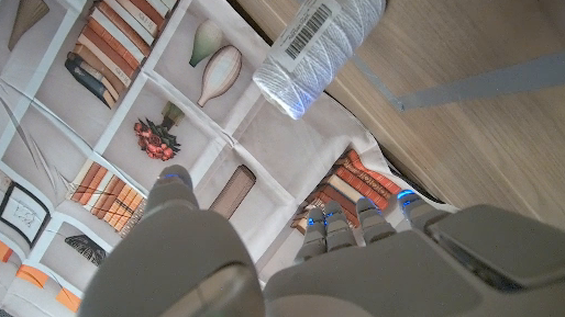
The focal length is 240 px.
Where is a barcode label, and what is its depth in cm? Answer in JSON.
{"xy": [321, 8], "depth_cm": 16.4}
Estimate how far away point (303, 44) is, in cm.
16.7
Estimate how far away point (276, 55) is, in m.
0.174
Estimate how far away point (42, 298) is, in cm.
58.5
